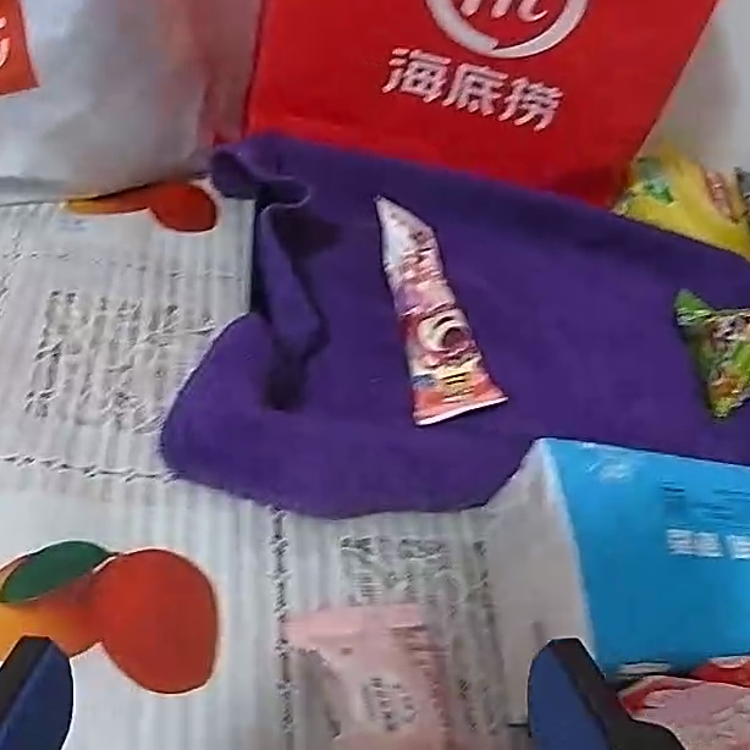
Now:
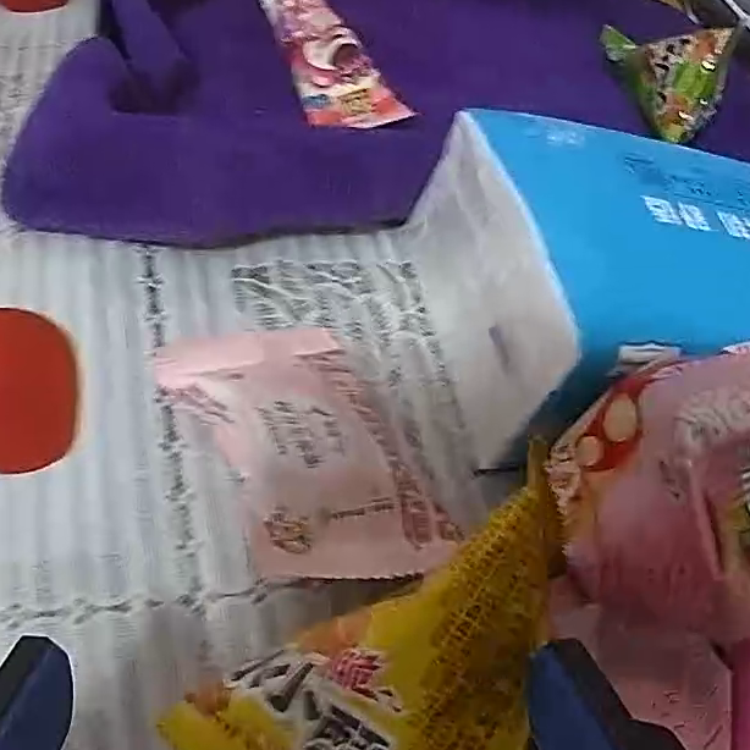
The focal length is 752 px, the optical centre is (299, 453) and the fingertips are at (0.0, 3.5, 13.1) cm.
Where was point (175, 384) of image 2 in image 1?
[295, 643]
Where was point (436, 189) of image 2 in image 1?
[510, 496]
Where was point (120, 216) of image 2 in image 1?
[258, 485]
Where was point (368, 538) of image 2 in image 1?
out of view
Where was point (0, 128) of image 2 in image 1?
[157, 366]
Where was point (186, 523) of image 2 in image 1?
[290, 746]
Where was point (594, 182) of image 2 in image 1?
[630, 517]
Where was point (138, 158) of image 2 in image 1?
[277, 443]
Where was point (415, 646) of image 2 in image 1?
out of view
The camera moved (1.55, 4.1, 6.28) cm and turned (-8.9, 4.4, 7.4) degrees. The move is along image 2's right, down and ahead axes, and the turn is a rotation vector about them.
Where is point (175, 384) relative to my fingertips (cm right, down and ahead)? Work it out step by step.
Same point in image 1: (295, 643)
Lens distortion: small
Without the rotation = (295, 643) rotated by (8.9, -4.4, -7.4) degrees = (255, 526)
Disparity in y = 526 − 384 = 142 px
Pixels from centre = 526 − 453 = 73 px
Depth = (focal length × move down − pixels from centre × move ahead) / disparity = (752 × 4.1 − 73 × 6.28) / 142 = (3083.2 − 458.44) / 142 = 2624.76 / 142 = 18.5 cm
Right of the camera = (x − centre x) × depth / focal length = (175 − 299) × 18.5 / 752 = -3.1 cm
Down from the camera = (y − centre y) × depth / focal length = (384 − 453) × 18.5 / 752 = -1.7 cm
From the fingertips = (right, down, depth) − fingertips = (-3.1, -1.7, 18.5) − (0.0, 3.5, 13.1) = (-3.1, -5.2, 5.4) cm
Would closing now pinch that exact spot? no
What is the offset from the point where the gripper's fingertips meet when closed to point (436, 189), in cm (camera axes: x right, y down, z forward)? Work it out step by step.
Same point in image 1: (510, 496)
Lens distortion: too large to triangulate
Depth ≈ 20.6 cm
Right of the camera ≈ 4.0 cm
Down from the camera ≈ -7.6 cm
From the fingertips = (right, down, depth) − fingertips = (4.0, -7.6, 20.6) − (0.0, 3.5, 13.1) = (4.0, -11.1, 7.5) cm
Would closing now pinch that exact spot? no
